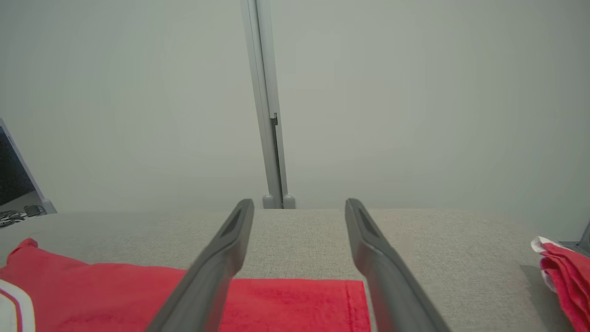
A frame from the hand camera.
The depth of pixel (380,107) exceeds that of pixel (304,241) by 27.7 centimeters.
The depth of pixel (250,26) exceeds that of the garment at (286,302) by 35.5 centimeters.
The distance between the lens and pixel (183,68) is 62.8 centimeters.
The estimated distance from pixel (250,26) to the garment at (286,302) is 62.8 centimeters.
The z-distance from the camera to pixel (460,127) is 58.5 centimeters.
